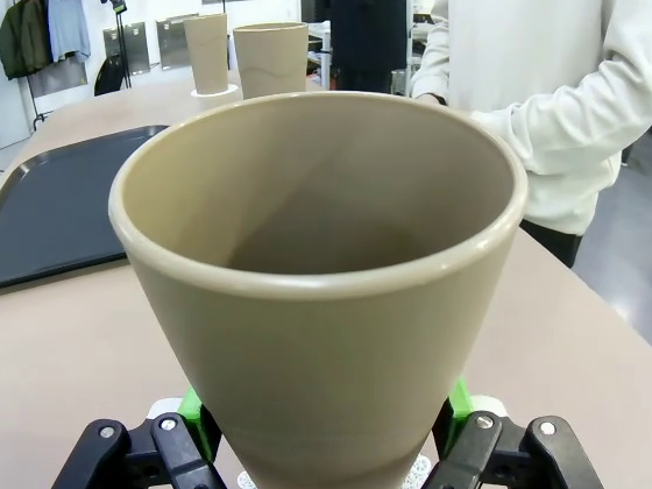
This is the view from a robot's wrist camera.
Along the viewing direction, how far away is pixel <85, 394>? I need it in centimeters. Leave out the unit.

22.4

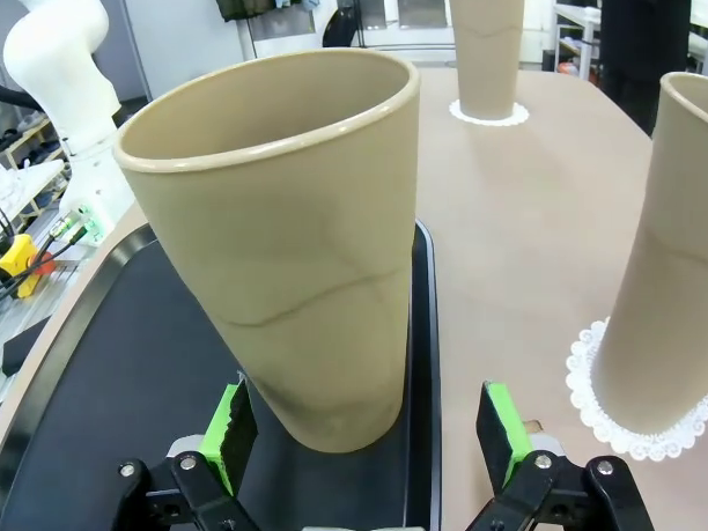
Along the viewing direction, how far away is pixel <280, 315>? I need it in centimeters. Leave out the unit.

10.6

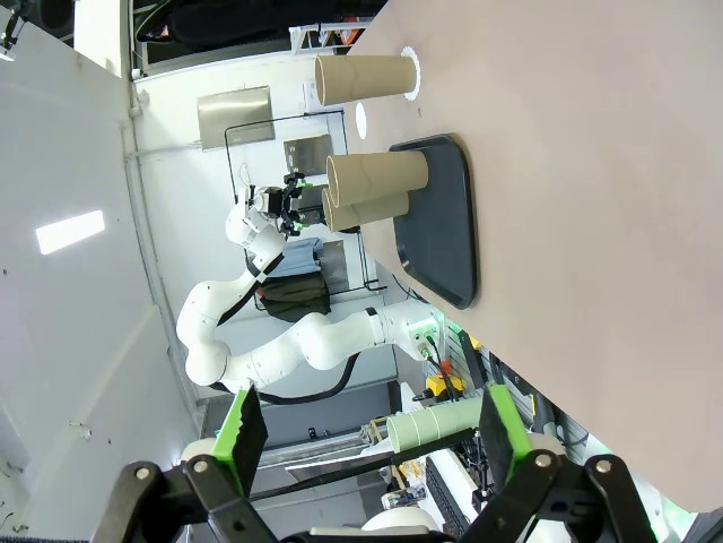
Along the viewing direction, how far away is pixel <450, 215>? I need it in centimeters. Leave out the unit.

60.7

